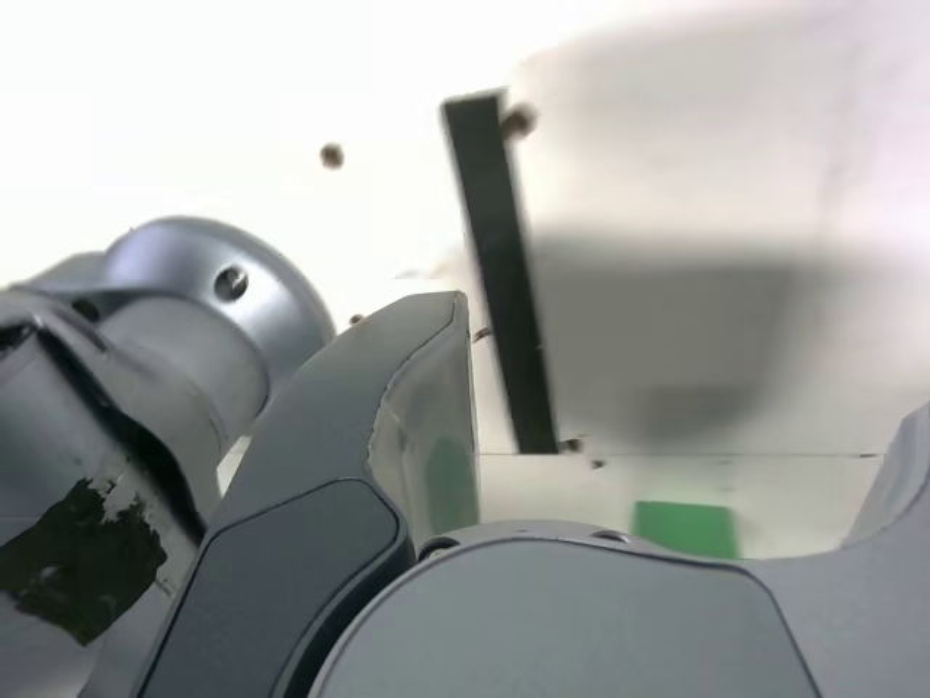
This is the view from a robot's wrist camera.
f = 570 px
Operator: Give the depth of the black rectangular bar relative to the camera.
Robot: It's roughly 176 mm from the lens.
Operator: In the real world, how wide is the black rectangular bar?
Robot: My estimate is 17 mm.
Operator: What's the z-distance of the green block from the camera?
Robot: It's 240 mm away.
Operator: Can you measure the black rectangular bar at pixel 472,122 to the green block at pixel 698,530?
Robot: I get 187 mm.
